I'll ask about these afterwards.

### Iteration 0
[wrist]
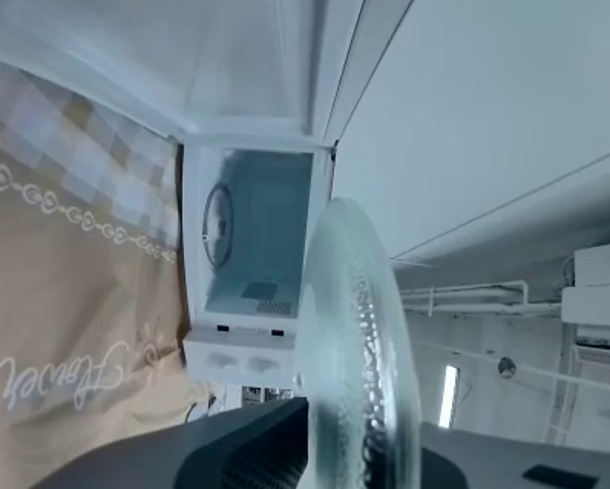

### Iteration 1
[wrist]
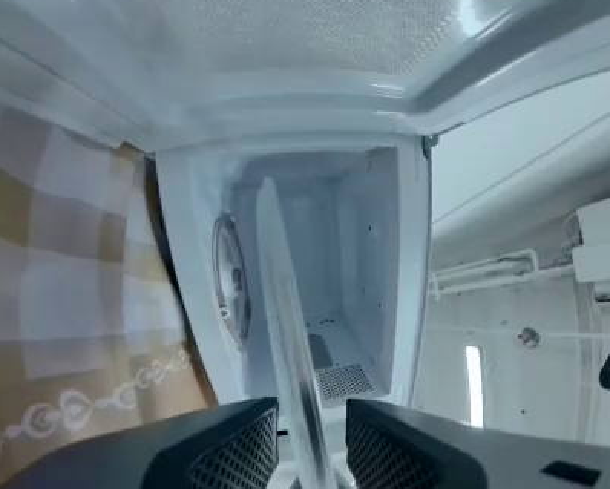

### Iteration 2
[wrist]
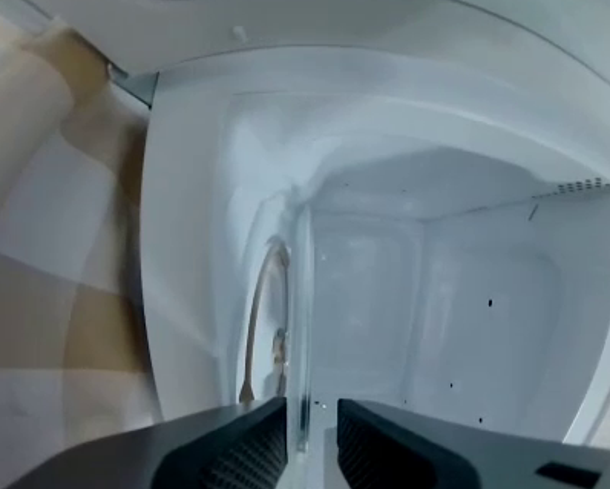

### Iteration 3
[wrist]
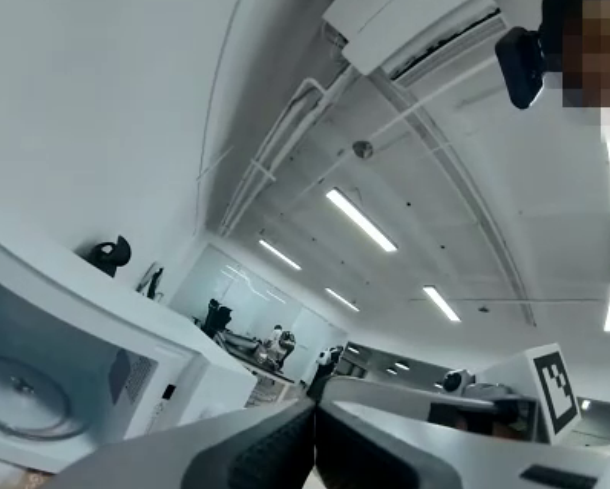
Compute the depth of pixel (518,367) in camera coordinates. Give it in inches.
About 4.1 inches from the camera.
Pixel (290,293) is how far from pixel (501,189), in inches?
That's roughly 166.1 inches.
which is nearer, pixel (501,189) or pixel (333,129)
Pixel (501,189) is the nearer one.
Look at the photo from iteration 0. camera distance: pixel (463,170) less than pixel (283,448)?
No
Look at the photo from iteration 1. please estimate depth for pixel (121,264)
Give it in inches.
The camera is 4.9 inches from pixel (121,264).
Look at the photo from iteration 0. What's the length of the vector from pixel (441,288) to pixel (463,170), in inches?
They're about 83.0 inches apart.
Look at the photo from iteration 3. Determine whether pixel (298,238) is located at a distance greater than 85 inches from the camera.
Yes
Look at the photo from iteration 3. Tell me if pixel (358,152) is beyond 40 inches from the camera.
Yes
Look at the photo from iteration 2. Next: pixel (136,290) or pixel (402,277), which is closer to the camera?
That would be pixel (136,290).
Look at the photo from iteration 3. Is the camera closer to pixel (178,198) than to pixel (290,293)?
Yes
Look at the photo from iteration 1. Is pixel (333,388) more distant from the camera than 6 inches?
Yes
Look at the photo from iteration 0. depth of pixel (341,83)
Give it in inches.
That's 6.8 inches.
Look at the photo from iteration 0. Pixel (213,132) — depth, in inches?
Estimated at 12.0 inches.
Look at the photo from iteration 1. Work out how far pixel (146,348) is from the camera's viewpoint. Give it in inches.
Approximately 5.6 inches.
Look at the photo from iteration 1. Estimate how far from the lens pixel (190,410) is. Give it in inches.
Close to 6.8 inches.
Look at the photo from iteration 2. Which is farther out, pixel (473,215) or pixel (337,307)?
Pixel (337,307) sits farther back.
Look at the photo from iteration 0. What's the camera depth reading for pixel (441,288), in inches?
Somewhere near 102.5 inches.
